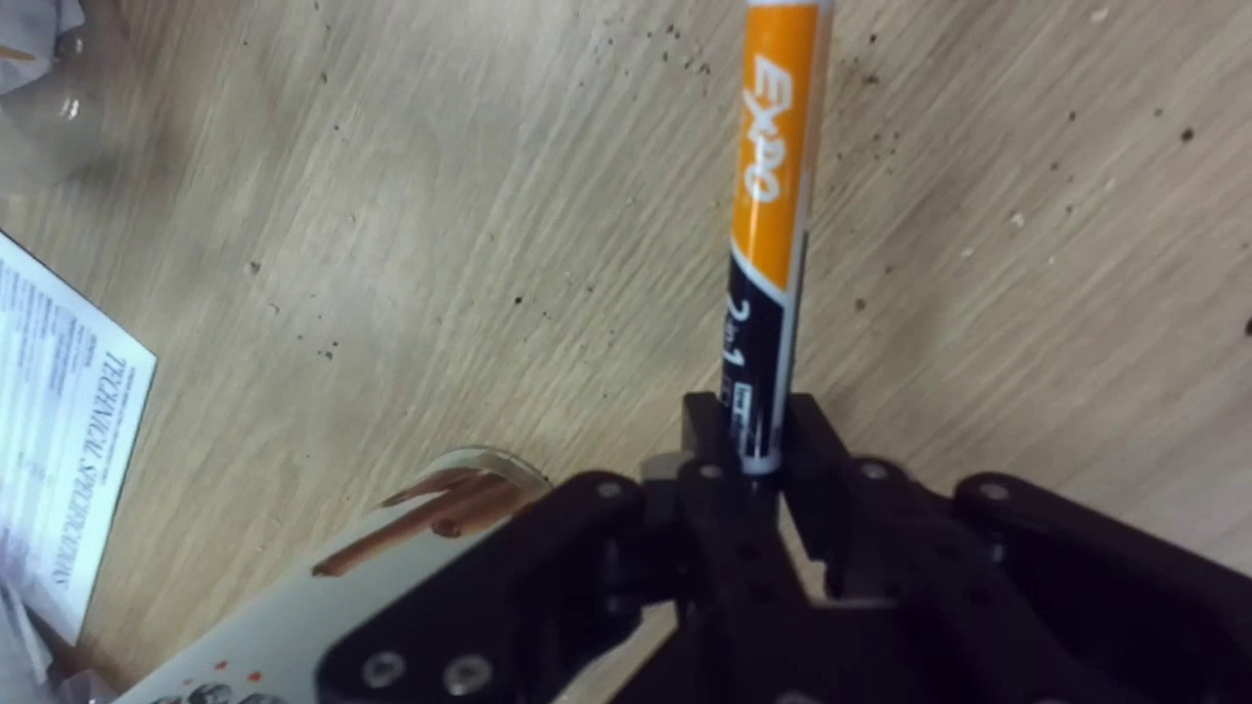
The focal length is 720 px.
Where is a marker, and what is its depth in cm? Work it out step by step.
Position in the image: (779, 147)
Endpoints: (731, 232), (806, 240)
Size in the image = sqrt((806 - 731)^2 + (240 - 232)^2) = 75 px
Actual size ≈ 1.4 cm
Depth = focal length * actual size / size in the image = 720 * 1.4 / 75 = 13.4 cm
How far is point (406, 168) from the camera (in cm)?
24.2
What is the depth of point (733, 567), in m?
0.094
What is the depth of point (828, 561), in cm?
13.8
